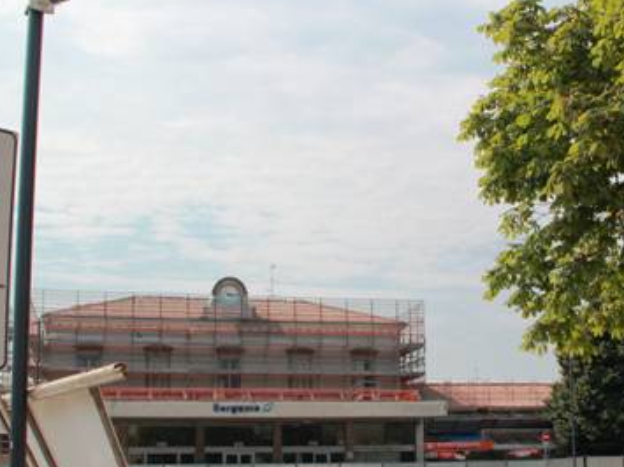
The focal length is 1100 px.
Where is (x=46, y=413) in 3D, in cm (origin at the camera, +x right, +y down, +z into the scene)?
(-209, 143, 883)

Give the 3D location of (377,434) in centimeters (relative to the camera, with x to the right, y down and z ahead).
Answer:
(448, 1389, 7543)

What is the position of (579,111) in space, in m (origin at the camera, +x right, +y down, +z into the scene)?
(2.71, -1.24, 11.13)

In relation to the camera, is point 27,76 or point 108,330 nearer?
point 27,76

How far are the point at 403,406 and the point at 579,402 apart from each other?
12439 mm

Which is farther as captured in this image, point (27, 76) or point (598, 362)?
point (598, 362)

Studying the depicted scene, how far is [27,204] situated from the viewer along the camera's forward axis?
27.0ft

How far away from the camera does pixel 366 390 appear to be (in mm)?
76367

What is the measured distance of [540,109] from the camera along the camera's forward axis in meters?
12.5

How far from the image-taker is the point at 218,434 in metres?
74.7

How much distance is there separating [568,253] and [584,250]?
25 cm

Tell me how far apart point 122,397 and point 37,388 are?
64155 millimetres

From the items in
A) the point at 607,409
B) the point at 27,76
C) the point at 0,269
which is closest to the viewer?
the point at 0,269

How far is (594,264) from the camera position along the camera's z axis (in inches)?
479

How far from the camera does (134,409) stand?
69992 mm

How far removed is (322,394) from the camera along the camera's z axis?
75.3 metres

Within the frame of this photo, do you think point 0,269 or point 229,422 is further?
point 229,422

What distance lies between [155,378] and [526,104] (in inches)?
2750

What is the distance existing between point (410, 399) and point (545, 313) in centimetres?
6230

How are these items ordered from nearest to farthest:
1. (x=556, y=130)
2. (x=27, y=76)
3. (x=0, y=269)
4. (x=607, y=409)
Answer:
(x=0, y=269)
(x=27, y=76)
(x=556, y=130)
(x=607, y=409)

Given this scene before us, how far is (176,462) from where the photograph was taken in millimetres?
72199

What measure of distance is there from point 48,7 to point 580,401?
6141 cm

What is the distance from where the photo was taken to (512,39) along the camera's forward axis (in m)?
13.2
